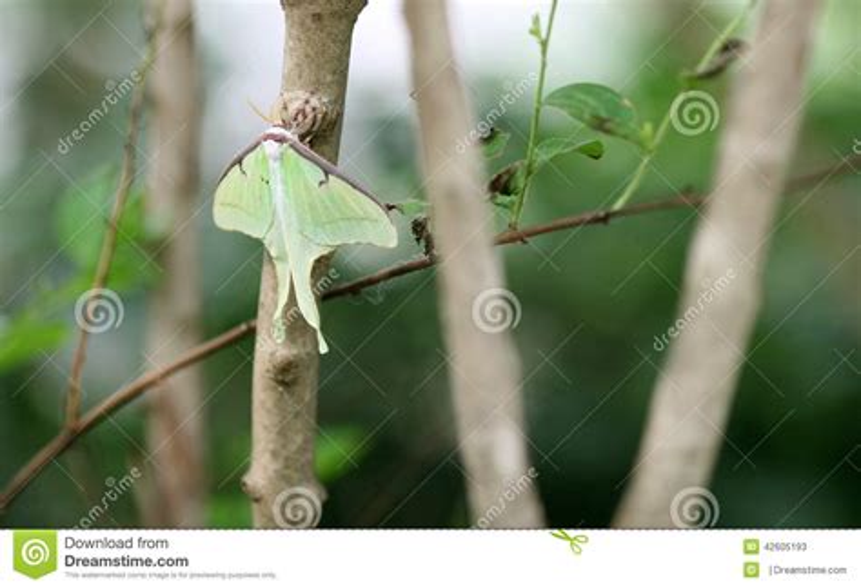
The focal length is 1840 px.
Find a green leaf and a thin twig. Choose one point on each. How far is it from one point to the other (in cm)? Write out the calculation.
Green leaf: at (600, 109), depth ≈ 91.7 cm
Thin twig: at (106, 245), depth ≈ 97.5 cm
Difference across the image ≈ 26.6 cm
Depth difference = 97.5 - 91.7 = 5.8 cm
Distance = √(difference across the image² + depth difference²) = √(26.6² + 5.8²) = 27.2 cm
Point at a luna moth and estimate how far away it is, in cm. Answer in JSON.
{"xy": [296, 215], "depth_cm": 90.5}
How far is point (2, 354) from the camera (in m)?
0.95
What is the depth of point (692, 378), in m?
0.81
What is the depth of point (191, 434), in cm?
112.6
